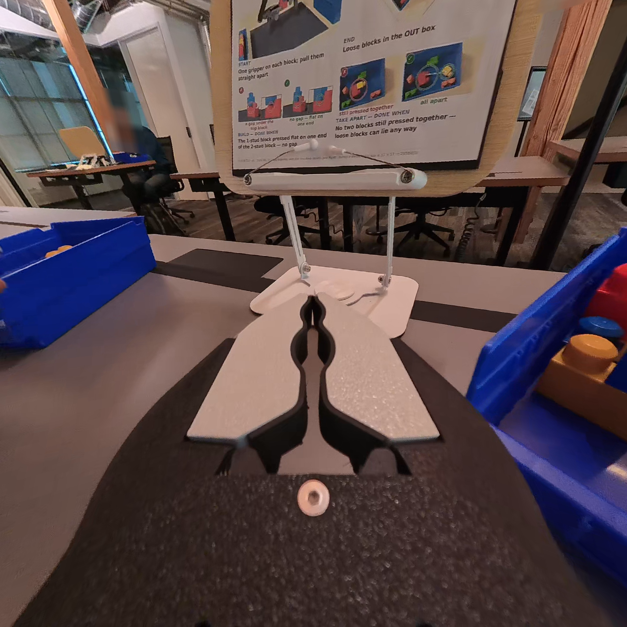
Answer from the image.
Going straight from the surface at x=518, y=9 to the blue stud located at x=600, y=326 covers 248 millimeters.
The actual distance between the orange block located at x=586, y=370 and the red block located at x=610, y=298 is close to 69 millimeters.
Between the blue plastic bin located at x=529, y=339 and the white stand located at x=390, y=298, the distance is 200 millimeters.
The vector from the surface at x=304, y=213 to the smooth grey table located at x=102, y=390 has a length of 2440 millimeters.
